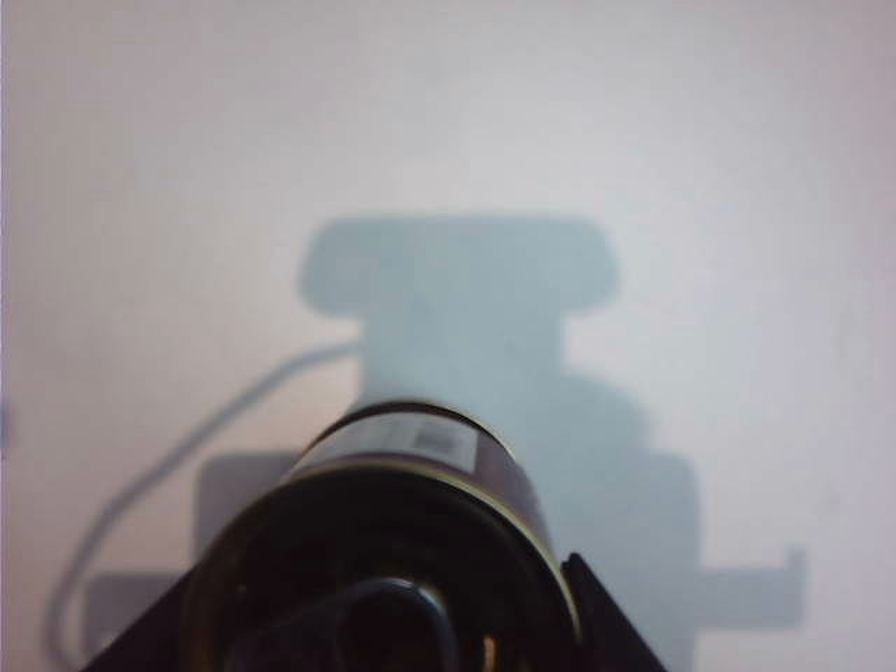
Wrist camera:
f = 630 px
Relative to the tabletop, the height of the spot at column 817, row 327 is 0.0 centimeters.
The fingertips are 7.7 centimeters off the tabletop.
